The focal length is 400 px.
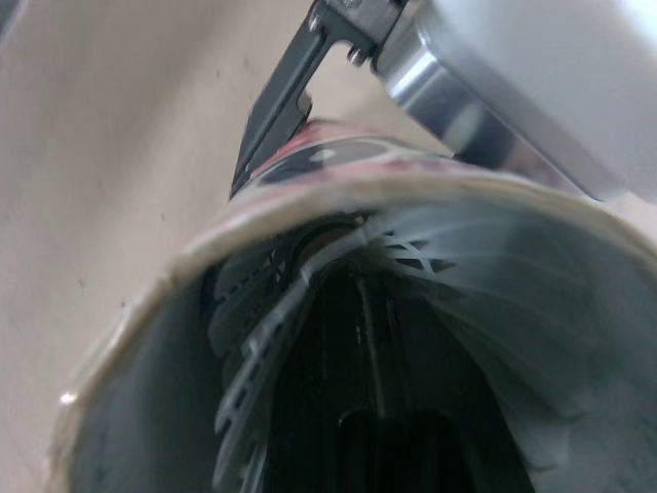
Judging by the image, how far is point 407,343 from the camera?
0.205 ft

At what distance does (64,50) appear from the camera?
0.158 metres

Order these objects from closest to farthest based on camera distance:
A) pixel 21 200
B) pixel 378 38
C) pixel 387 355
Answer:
pixel 387 355 < pixel 378 38 < pixel 21 200

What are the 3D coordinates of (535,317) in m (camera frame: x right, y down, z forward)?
(0.039, 0.013, 0.074)

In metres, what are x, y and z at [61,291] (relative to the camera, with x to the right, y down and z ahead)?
(-0.106, 0.017, 0.159)

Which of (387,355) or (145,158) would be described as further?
(145,158)

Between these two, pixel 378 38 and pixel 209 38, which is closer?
pixel 378 38

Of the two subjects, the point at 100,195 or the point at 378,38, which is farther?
the point at 100,195

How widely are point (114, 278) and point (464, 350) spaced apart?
0.491 ft

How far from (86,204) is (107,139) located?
28mm

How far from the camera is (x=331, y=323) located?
2.59 inches

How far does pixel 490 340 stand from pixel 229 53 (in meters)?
0.161

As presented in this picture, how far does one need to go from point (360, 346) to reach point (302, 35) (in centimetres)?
7.2

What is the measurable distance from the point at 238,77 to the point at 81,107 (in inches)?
2.55

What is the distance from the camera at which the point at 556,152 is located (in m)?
0.061

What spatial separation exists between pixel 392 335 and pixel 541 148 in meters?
0.037

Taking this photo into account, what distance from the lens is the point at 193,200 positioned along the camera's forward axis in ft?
0.569

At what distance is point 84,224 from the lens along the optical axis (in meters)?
0.162

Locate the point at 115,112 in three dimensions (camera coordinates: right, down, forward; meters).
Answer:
(-0.088, -0.056, 0.165)

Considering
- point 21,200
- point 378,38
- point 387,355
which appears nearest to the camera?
point 387,355

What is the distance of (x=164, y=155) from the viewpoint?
0.560ft

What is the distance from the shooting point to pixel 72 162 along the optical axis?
0.160 meters

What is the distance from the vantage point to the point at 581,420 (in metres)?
0.068
